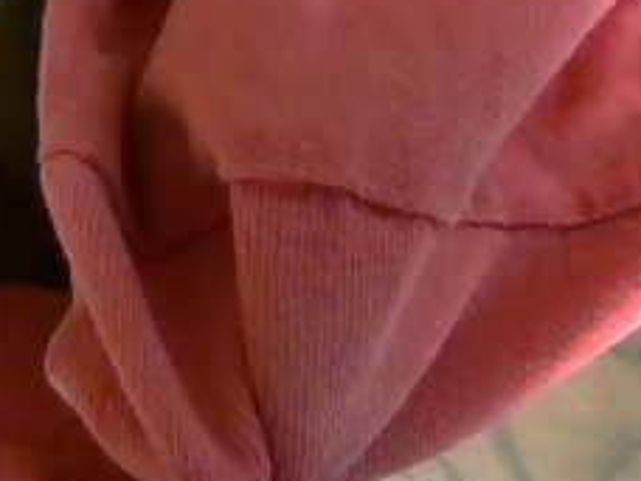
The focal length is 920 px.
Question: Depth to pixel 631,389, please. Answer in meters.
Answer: 0.324 m

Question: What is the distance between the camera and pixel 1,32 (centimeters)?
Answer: 16.6 cm

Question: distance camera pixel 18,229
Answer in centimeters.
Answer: 19.0 cm

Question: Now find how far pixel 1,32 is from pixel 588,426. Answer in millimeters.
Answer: 245 mm

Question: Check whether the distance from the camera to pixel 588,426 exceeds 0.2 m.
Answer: Yes

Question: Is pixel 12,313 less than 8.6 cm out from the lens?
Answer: No

